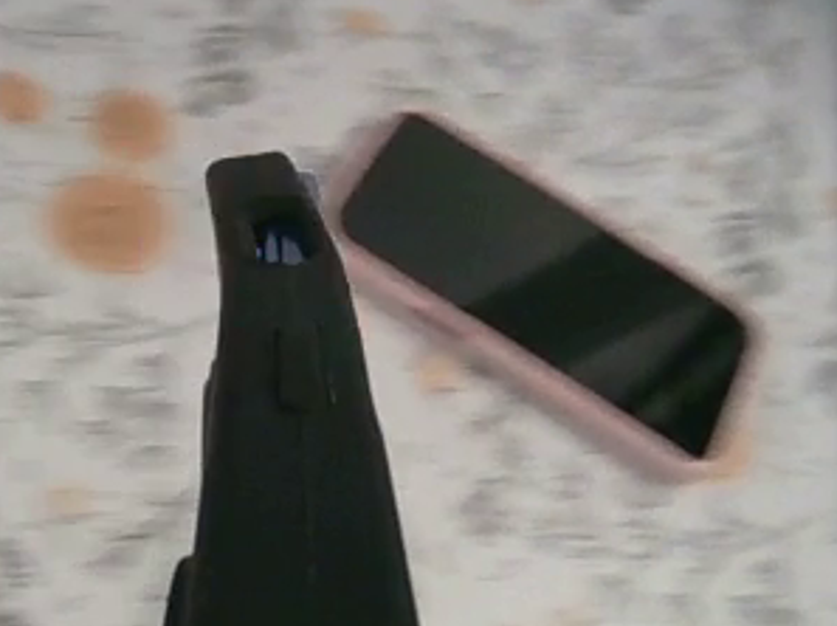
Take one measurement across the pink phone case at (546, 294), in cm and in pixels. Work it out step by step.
True span ≈ 15.7 cm
Edges: (340, 162), (743, 420)
Apparent span = sqrt((743 - 340)^2 + (420 - 162)^2) = 479 px
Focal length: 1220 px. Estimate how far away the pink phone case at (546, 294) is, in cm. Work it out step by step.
Depth = focal length * true span / apparent span = 1220 * 15.7 / 479 = 40.0 cm
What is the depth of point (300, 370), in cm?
10.6
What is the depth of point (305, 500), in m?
0.091
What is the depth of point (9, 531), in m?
0.331
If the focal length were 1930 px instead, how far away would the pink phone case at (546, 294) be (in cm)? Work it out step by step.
Depth = focal length * true span / apparent span = 1930 * 15.7 / 479 = 63.3 cm
